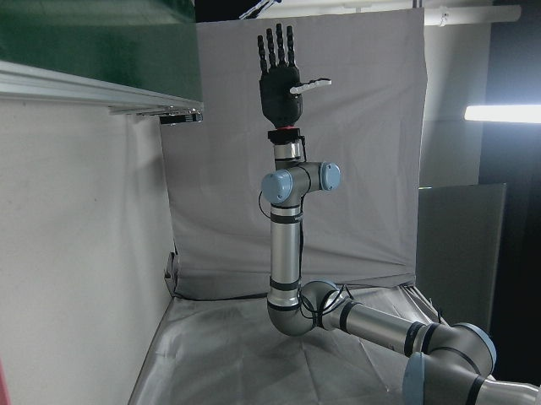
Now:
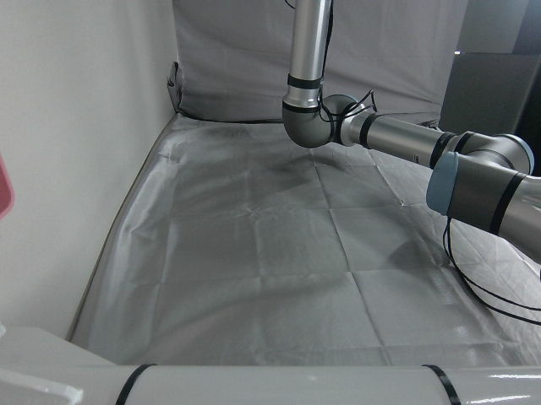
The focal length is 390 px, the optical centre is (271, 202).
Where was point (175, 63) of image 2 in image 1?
[171, 253]
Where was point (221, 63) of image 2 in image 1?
[213, 248]
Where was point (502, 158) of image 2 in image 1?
[463, 357]
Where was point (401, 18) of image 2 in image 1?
[365, 201]
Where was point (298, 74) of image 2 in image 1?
[279, 279]
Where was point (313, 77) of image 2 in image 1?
[291, 280]
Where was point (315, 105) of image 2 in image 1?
[296, 302]
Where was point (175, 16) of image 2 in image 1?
[171, 213]
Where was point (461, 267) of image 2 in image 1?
out of view
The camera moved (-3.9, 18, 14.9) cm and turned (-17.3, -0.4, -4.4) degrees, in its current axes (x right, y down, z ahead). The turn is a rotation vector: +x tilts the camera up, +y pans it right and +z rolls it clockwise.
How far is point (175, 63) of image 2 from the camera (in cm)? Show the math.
Same point in image 1: (171, 253)
Lens distortion: small
With the camera's turn undone = (171, 253) rotated by (17.3, 0.4, 4.4) degrees = (174, 127)
Disparity in y = 127 - 63 = 64 px
Pixels from centre = 127 - 202 = -75 px
Depth = (focal length * move down - pixels from centre * move ahead) / disparity = (390 * 18 - (-75) * 14.9) / 64 = (7020 - (-1117.5)) / 64 = 8137.5 / 64 = 127.1 cm
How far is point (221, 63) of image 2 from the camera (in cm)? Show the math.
Same point in image 1: (213, 248)
Lens distortion: small
With the camera's turn undone = (213, 248) rotated by (17.3, 0.4, 4.4) degrees = (216, 125)
Disparity in y = 125 - 63 = 62 px
Pixels from centre = 125 - 202 = -77 px
Depth = (focal length * move down - pixels from centre * move ahead) / disparity = (390 * 18 - (-77) * 14.9) / 62 = (7020 - (-1147.3)) / 62 = 8167.3 / 62 = 131.7 cm
